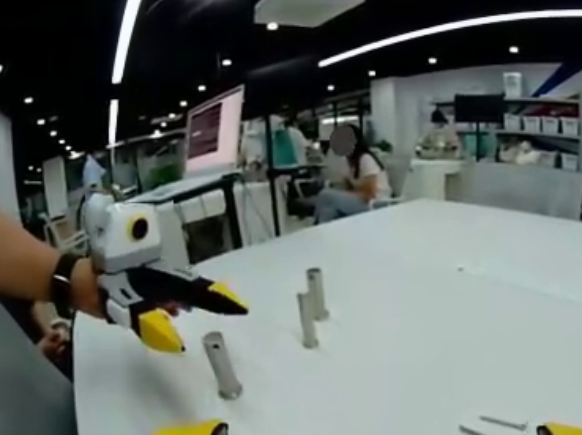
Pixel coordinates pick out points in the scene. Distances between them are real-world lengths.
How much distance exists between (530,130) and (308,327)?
544.7 centimetres

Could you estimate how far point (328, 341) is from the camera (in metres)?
0.36

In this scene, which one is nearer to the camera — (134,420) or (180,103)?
(134,420)

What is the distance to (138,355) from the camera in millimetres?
382

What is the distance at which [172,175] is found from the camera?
10.250ft

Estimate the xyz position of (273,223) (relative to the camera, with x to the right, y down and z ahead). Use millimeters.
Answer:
(-117, 35, 2253)

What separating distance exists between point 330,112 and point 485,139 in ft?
11.34

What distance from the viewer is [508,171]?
99.4cm

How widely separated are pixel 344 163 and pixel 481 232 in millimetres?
1848

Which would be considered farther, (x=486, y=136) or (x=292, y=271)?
(x=486, y=136)

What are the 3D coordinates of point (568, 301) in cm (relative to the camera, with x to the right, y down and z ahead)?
(38.1, 10.2, 33.4)

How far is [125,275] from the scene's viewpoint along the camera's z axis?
30.8cm

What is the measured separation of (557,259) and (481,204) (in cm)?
64.6

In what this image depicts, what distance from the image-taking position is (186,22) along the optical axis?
350.9 cm

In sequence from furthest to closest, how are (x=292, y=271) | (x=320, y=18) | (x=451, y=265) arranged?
1. (x=320, y=18)
2. (x=292, y=271)
3. (x=451, y=265)

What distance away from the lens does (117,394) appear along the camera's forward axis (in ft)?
0.99

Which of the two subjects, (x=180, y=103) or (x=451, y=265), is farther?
(x=180, y=103)

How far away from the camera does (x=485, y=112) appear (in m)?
3.38

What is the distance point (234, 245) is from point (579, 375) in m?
1.05

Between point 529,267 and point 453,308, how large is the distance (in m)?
0.23

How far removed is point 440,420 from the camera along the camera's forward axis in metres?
0.21

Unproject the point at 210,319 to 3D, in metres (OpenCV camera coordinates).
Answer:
(-0.121, 0.140, 0.459)

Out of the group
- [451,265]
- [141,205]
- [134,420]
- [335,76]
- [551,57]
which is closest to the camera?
[134,420]
